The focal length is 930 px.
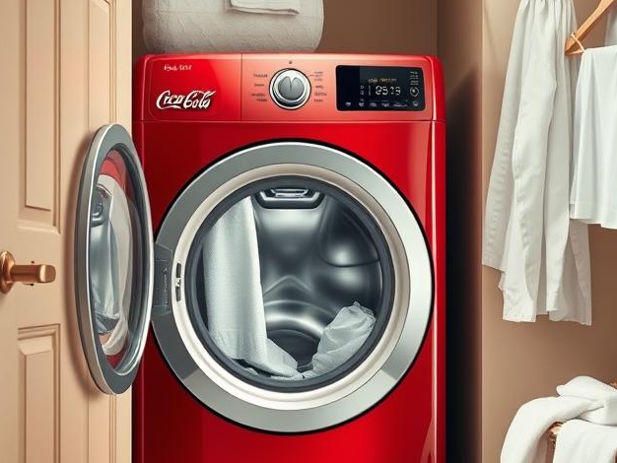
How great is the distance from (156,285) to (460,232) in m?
0.84

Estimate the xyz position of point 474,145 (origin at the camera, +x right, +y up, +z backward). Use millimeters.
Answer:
(421, 218, -2373)

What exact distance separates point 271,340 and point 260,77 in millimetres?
642

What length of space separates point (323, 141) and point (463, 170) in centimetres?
46

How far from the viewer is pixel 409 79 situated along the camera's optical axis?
2.27 meters

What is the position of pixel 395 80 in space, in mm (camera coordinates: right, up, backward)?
(211, 365, -2263)

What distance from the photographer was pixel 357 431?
7.15 ft

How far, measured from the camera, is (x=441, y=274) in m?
2.23

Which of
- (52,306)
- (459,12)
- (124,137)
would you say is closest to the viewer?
(52,306)

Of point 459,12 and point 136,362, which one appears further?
point 459,12

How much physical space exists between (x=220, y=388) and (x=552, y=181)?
897mm

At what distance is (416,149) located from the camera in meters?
2.25

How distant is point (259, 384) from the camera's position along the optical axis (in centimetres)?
219

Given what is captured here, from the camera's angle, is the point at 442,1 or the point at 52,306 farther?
the point at 442,1

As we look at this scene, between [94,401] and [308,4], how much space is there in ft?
3.83

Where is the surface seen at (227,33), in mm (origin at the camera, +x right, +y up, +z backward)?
(-206, 500, -2367)

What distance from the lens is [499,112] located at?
90.4 inches

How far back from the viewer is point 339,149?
2231mm

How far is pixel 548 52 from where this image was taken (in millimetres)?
2134

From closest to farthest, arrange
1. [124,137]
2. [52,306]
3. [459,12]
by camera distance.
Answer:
1. [52,306]
2. [124,137]
3. [459,12]

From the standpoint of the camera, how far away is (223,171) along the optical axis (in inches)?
87.0

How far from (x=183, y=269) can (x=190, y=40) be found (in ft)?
1.96
